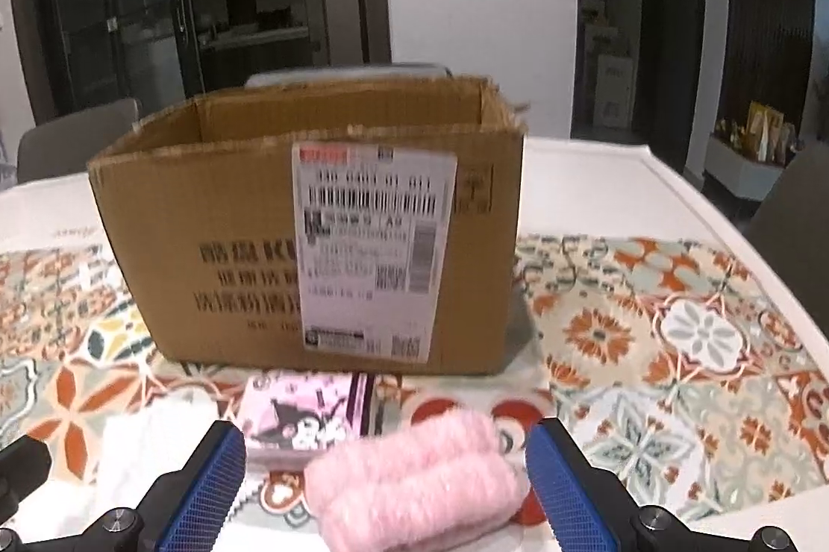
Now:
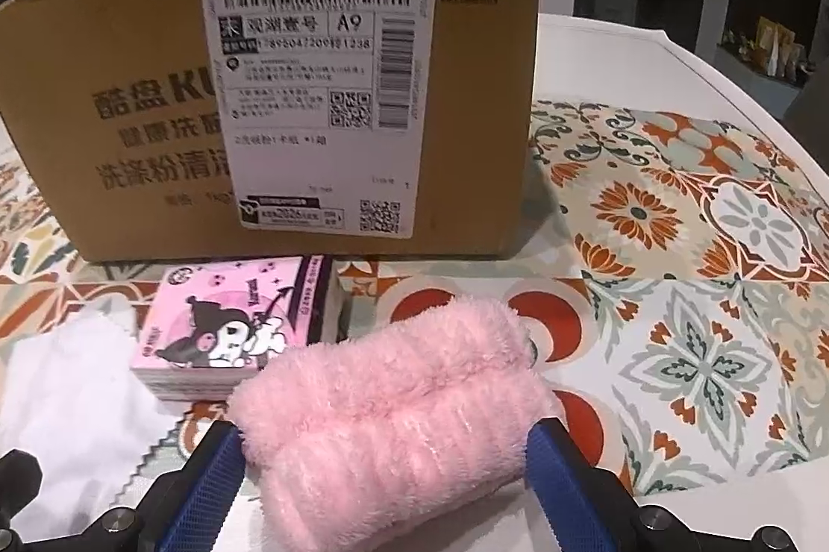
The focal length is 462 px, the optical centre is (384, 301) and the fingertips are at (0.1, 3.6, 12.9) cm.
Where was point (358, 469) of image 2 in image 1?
[375, 511]
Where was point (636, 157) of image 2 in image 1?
[604, 285]
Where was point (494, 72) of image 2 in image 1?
[486, 257]
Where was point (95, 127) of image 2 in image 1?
[197, 267]
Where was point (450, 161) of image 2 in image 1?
[455, 313]
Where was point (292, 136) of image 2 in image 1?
[349, 291]
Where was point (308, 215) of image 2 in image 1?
[354, 344]
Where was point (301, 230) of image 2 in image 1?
[349, 353]
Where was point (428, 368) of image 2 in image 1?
[425, 452]
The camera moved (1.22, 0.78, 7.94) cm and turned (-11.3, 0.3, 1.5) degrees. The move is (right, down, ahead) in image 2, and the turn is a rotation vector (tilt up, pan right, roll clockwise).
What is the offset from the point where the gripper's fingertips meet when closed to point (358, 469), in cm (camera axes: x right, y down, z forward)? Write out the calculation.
Same point in image 1: (375, 511)
Lens distortion: too large to triangulate
Depth by eye ≈ 9.7 cm
Right of the camera ≈ -0.6 cm
Down from the camera ≈ 3.7 cm
Offset = (right, down, depth) - fingertips = (-0.6, 3.7, 9.7) - (0.1, 3.6, 12.9) = (-0.7, 0.1, -3.2) cm
Would the fingertips close on that exact spot? maybe
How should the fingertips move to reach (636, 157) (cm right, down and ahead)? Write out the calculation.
Same point in image 1: (604, 285)
Lens distortion: too large to triangulate
Depth by eye ≈ 25.2 cm
Right of the camera ≈ 16.0 cm
Down from the camera ≈ -9.2 cm
Offset = (right, down, depth) - fingertips = (16.0, -9.2, 25.2) - (0.1, 3.6, 12.9) = (15.9, -12.8, 12.3) cm
Would the fingertips close on that exact spot? no
